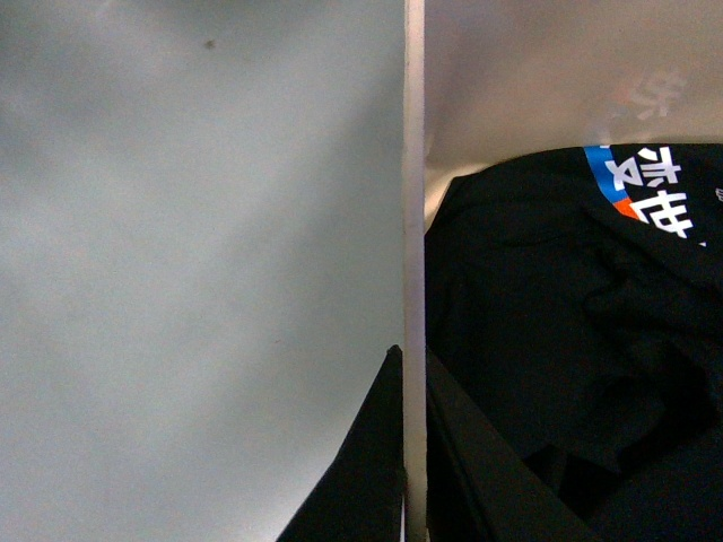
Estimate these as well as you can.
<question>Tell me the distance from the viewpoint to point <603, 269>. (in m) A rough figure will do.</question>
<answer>0.26 meters</answer>
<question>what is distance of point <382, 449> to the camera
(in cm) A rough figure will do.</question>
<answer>7 centimeters</answer>
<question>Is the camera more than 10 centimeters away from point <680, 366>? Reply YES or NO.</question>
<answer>YES</answer>
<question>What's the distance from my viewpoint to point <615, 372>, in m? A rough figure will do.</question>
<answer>0.25 meters</answer>
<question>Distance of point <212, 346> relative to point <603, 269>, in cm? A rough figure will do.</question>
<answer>29 centimeters</answer>
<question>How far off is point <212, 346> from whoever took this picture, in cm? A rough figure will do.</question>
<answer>37 centimeters</answer>
